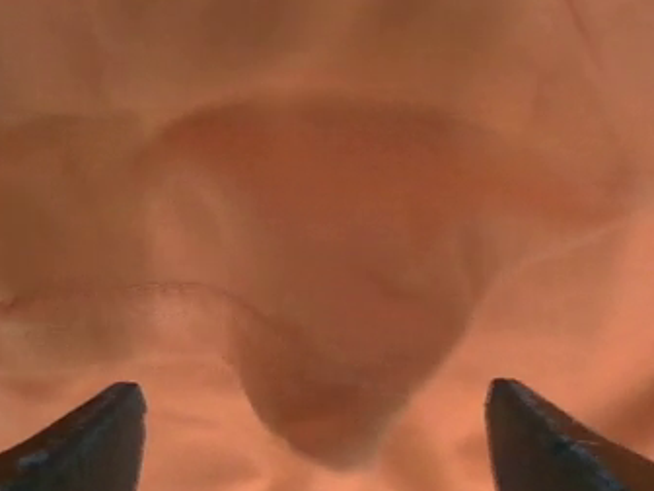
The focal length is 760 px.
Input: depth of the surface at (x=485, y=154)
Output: About 0.15 m from the camera.
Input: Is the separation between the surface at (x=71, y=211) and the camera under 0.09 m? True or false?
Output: False
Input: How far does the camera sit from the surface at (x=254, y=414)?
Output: 0.17 m from the camera.
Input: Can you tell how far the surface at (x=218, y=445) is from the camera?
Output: The depth is 0.18 m.
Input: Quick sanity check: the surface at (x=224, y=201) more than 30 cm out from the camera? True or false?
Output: False
